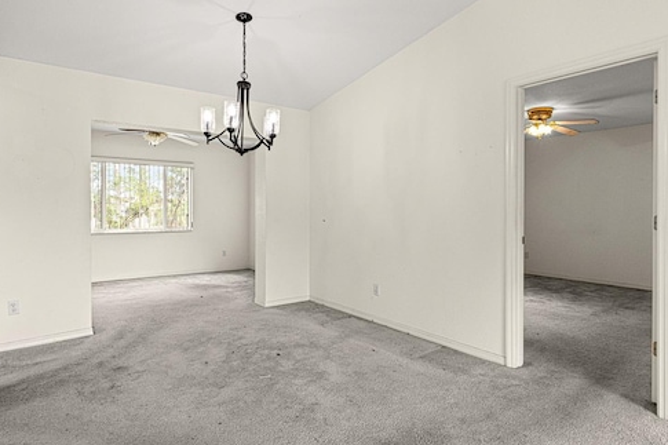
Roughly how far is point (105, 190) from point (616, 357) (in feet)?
23.3

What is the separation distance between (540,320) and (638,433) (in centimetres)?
228

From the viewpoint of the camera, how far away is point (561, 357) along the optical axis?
3411mm

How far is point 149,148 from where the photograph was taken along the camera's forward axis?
7367 millimetres

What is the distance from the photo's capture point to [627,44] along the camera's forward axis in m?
2.51

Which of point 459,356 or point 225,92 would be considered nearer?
point 459,356

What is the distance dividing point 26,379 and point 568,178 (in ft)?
23.9

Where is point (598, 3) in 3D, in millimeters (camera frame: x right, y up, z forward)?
(1599, 1325, 2635)

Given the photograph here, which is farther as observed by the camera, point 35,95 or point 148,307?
point 148,307

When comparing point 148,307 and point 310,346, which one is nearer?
point 310,346

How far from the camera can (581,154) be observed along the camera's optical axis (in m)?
6.85

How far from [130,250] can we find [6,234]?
3.75 m

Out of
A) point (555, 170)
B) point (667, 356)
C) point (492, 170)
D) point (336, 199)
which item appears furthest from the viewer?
point (555, 170)

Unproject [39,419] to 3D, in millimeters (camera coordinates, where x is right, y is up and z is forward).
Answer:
(-1609, -1073, 2455)

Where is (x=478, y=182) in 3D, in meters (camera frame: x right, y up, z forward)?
(1.10, 0.31, 3.37)

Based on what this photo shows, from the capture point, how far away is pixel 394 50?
4.00 m

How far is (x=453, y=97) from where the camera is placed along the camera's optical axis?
3545 mm

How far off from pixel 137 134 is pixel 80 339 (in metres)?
4.07

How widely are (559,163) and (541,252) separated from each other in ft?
4.94

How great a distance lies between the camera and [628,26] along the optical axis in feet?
8.22

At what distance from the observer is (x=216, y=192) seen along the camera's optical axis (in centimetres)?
810

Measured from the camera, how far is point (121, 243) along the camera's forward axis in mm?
7170

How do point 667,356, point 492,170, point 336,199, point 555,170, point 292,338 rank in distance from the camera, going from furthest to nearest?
point 555,170 > point 336,199 > point 292,338 > point 492,170 > point 667,356
